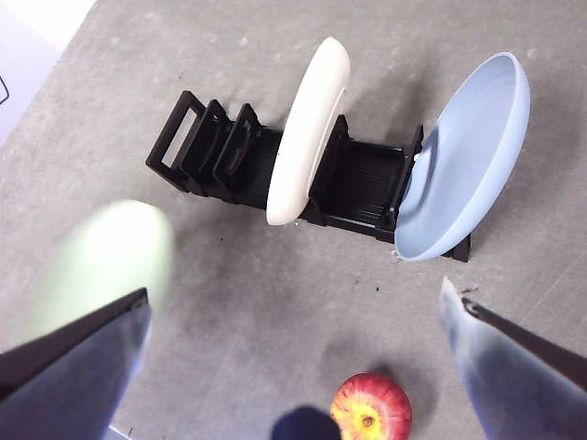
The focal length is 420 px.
pixel of the plate: (x=112, y=258)
apple position in the image: (x=370, y=409)
rack (x, y): (x=358, y=183)
